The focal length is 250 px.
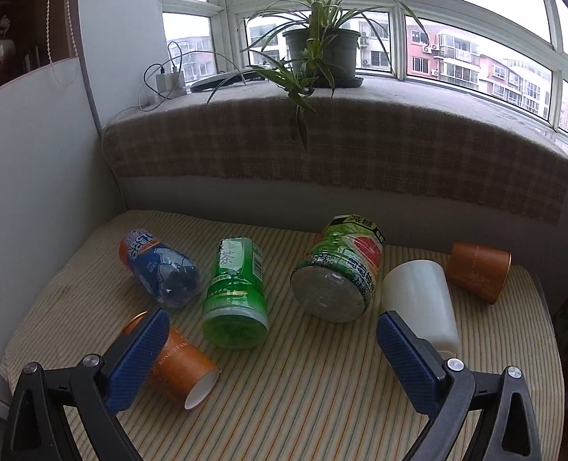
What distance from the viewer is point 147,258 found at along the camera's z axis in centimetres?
26.3

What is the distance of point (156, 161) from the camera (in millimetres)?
433

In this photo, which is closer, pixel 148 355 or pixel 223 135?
pixel 148 355

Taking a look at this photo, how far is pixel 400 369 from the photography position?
0.258ft

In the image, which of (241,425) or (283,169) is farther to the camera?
(283,169)

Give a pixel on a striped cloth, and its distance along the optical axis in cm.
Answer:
(309, 400), 18.8 cm

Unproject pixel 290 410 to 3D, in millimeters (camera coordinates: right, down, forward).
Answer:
(8, 161, 182)

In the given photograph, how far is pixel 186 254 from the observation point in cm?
35.3

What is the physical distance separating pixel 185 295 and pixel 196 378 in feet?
0.415

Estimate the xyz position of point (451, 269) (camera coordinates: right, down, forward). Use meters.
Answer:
(0.210, 0.047, 0.259)

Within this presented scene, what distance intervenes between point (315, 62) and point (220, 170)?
0.234 meters

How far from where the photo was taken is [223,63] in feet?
2.960

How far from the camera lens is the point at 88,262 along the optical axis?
0.343 m

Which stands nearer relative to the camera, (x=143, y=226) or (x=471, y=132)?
(x=471, y=132)

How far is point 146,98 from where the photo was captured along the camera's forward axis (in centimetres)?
52.0

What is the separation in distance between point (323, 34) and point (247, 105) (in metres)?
0.156

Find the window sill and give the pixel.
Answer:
(349, 117)

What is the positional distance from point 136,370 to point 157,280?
0.195 m

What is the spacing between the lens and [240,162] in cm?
38.8
